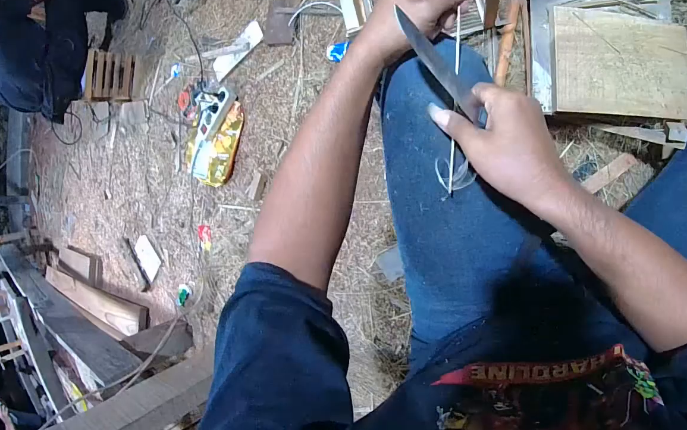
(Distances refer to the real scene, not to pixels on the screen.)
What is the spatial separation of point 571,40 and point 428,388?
575 mm

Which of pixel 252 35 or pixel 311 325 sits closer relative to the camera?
pixel 311 325

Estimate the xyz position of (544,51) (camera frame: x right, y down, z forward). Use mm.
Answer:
(349, -294, 535)

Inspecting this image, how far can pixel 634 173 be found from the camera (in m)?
0.62

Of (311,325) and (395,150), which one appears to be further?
(395,150)

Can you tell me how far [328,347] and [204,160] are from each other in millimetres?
1022

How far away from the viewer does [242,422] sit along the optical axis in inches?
9.01

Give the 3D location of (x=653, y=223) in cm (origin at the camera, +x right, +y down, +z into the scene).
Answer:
(46.4, 2.7, 41.2)

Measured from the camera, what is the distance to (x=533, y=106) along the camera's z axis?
270 mm

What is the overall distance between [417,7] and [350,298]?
0.81 m

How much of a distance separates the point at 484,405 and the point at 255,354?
19.9 cm

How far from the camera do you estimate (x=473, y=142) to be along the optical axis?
29.1 cm

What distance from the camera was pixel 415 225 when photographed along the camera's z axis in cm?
40.3

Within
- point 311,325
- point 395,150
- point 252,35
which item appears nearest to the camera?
point 311,325

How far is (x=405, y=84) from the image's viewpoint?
35.0 cm

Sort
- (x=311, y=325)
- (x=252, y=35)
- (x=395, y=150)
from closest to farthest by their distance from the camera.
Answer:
(x=311, y=325)
(x=395, y=150)
(x=252, y=35)

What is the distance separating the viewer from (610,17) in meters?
0.45

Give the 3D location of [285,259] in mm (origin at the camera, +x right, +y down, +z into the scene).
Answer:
(-55, 41, 340)

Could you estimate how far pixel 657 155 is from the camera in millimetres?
596

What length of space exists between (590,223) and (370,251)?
720 mm

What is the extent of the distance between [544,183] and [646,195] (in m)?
0.37

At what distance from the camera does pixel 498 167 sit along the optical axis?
0.28 meters
